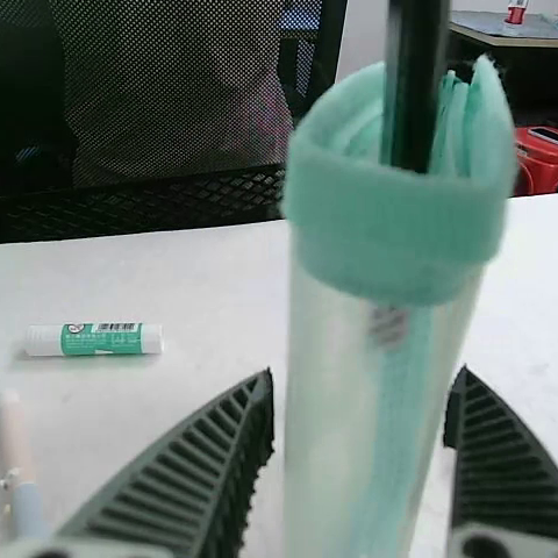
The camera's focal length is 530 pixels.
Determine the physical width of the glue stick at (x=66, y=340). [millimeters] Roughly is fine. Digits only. 19
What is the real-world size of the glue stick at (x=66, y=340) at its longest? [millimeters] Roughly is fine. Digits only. 82
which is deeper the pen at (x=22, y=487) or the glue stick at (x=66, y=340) glue stick
